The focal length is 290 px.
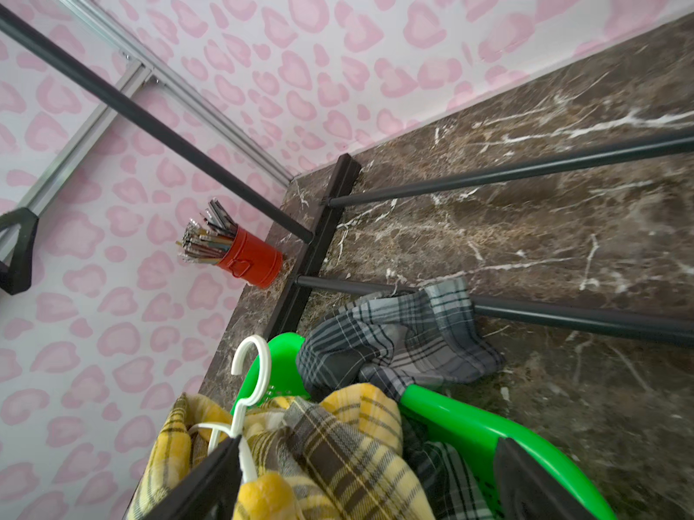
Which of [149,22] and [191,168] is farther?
[191,168]

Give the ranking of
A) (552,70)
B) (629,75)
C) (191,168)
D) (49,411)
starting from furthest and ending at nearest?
(191,168) > (49,411) > (552,70) > (629,75)

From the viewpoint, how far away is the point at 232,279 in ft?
2.655

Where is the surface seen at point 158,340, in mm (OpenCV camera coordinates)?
(-428, 172, 693)

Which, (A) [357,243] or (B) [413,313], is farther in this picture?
(A) [357,243]

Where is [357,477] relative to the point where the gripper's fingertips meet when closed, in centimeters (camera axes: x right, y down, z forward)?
(0.0, 7.2, 8.0)

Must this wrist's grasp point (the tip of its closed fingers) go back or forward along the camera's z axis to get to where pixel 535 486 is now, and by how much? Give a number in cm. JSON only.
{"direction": "back", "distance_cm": 2.2}

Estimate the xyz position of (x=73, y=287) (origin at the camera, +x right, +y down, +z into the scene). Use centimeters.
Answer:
(-53.2, 5.0, 60.5)

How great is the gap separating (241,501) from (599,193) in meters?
0.373

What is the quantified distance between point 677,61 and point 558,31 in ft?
0.488

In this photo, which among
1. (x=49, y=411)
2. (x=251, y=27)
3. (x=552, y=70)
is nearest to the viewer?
(x=552, y=70)

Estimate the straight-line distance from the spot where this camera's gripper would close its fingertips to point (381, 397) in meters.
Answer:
0.129

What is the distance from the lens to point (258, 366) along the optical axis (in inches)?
14.77

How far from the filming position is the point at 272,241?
76.1 cm

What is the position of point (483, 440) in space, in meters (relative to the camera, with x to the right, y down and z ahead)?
(0.086, 0.106, 0.177)

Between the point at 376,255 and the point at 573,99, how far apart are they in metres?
0.318

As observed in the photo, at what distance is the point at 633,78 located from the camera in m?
0.306

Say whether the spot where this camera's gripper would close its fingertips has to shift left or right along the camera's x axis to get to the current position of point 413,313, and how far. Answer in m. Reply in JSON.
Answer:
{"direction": "right", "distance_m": 0.059}

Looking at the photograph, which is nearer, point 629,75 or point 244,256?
point 629,75

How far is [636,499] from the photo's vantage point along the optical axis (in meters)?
0.182

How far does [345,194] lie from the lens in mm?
593

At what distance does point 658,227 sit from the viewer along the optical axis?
0.234 meters

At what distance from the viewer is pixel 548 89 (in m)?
0.377

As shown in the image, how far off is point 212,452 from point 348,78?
60.2 cm

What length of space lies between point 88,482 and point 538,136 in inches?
38.24

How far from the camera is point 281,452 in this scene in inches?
7.14

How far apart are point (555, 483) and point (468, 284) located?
27.8 centimetres
